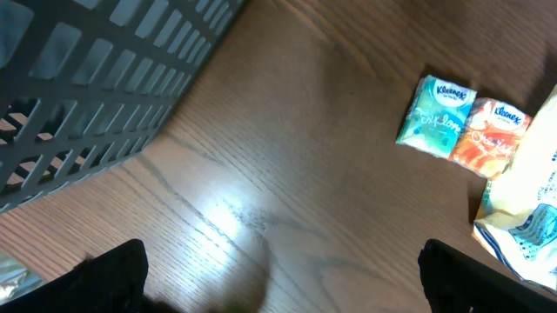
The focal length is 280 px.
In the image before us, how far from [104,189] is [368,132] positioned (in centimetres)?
31.8

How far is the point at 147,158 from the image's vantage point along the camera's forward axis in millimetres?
332

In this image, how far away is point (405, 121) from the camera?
0.300 meters

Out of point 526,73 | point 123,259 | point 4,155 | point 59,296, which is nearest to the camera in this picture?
point 59,296

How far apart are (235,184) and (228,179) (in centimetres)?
1.0

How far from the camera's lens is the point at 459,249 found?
0.329 metres

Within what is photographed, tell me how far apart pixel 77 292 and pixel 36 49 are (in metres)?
0.103

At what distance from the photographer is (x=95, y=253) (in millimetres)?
348

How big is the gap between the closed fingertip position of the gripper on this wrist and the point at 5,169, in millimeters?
146

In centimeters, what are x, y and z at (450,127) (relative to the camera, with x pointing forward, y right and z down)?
(28.2, 17.1, -3.0)

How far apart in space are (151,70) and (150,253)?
235mm

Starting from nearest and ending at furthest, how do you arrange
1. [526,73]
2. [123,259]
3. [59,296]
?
1. [59,296]
2. [123,259]
3. [526,73]

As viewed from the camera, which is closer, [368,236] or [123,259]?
[123,259]

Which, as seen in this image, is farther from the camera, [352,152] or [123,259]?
[352,152]

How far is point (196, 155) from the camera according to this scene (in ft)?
1.079

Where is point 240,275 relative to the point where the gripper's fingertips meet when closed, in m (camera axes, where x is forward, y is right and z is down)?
(0.250, -0.047, 0.111)

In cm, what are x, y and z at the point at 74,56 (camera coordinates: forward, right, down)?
(13.3, -9.8, -4.8)

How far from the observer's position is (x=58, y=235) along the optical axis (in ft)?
1.137

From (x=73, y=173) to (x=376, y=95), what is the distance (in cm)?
29.0

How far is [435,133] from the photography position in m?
0.284

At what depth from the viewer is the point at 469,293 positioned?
0.071 m

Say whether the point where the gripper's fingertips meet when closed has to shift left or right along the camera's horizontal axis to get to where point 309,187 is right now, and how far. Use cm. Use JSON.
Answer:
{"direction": "right", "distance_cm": 3.5}

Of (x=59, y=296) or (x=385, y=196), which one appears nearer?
(x=59, y=296)

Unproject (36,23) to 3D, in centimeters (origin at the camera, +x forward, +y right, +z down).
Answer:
(10.7, -9.3, -5.1)

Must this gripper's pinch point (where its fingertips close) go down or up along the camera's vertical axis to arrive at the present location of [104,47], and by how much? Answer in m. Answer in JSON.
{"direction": "up", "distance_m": 0.092}

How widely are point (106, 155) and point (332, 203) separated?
0.233 meters

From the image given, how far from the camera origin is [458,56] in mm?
304
